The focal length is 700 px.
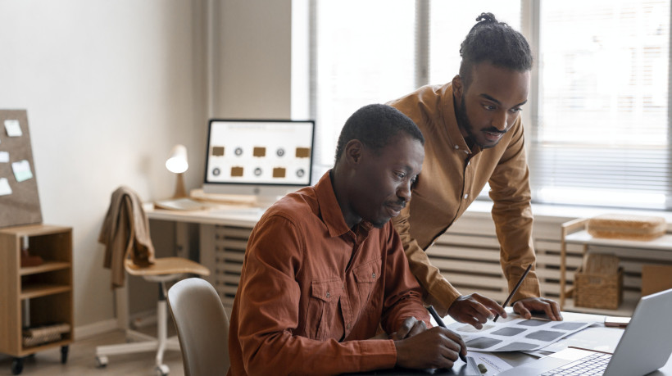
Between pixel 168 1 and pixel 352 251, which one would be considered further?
pixel 168 1

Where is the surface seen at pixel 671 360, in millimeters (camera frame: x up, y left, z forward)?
(-348, -678, 1412)

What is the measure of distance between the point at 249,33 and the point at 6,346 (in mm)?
2343

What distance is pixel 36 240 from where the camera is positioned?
11.9 feet

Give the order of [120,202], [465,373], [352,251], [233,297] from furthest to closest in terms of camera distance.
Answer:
[233,297]
[120,202]
[352,251]
[465,373]

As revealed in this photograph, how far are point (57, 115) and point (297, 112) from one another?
1443 mm

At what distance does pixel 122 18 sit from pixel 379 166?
321 cm

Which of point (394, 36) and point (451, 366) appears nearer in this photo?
point (451, 366)

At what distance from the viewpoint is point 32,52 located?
3.62 metres

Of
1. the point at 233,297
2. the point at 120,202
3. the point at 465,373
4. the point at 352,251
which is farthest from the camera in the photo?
the point at 233,297

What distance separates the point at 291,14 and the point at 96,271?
1.95 metres

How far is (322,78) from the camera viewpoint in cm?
460

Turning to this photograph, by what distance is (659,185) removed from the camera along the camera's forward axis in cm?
370

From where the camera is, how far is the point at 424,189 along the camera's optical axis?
1728mm

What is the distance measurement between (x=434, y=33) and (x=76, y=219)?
235cm

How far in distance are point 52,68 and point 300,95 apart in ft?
4.94

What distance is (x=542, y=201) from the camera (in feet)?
13.1

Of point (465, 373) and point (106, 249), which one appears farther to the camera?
point (106, 249)

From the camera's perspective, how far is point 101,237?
140 inches

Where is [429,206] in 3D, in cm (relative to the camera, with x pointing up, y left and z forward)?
(-5, -24, 179)

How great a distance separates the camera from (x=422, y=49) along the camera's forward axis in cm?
425

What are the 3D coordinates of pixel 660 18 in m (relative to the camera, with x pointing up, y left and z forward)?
(0.88, -1.68, 3.62)

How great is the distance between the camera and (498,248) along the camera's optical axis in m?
3.77
